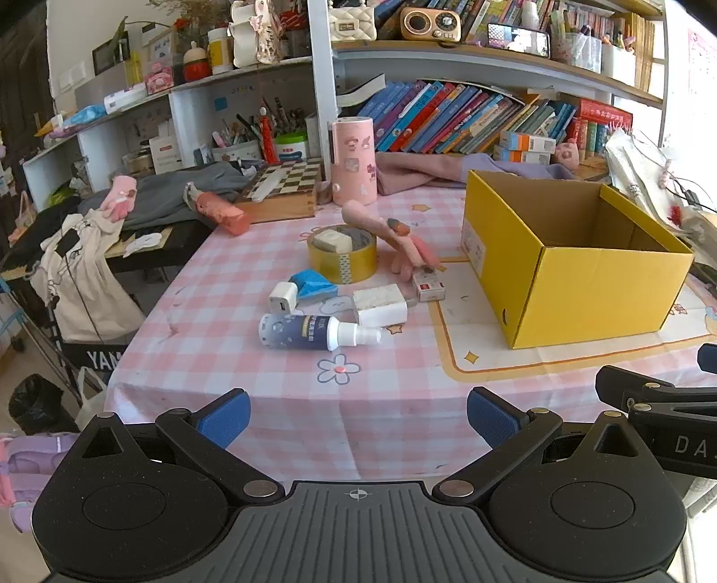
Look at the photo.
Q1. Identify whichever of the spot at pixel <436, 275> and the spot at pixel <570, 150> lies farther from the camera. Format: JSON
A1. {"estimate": "spot at pixel <570, 150>"}

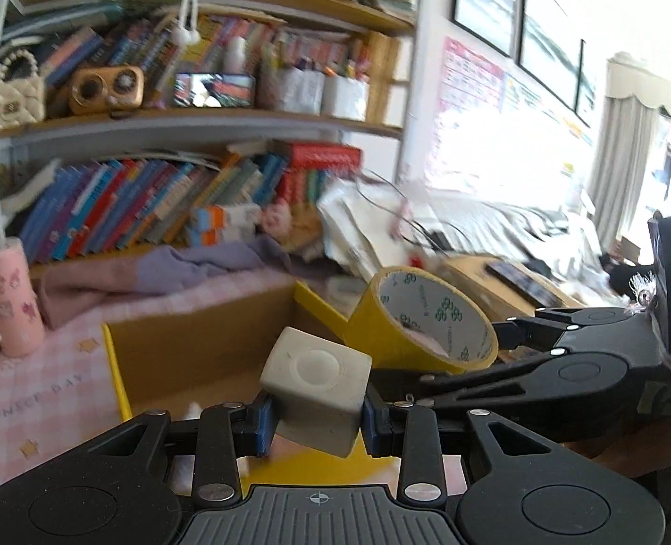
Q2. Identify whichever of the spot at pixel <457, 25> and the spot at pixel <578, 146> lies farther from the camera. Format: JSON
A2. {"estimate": "spot at pixel <578, 146>"}

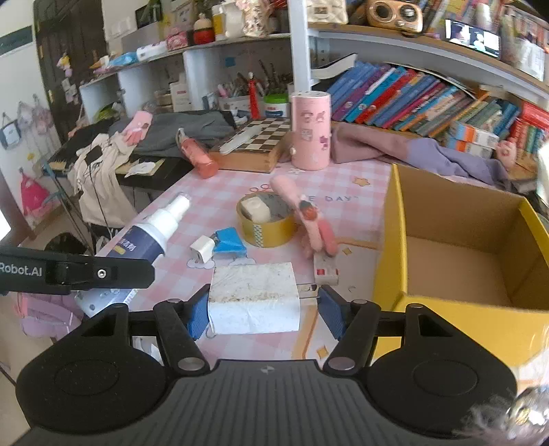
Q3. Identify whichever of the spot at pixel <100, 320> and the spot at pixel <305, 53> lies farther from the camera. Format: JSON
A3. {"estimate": "spot at pixel <305, 53>"}

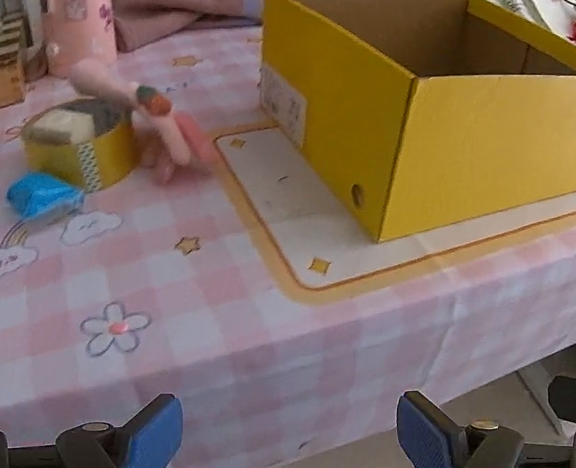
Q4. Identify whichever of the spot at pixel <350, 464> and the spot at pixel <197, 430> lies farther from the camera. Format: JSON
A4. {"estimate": "spot at pixel <350, 464>"}

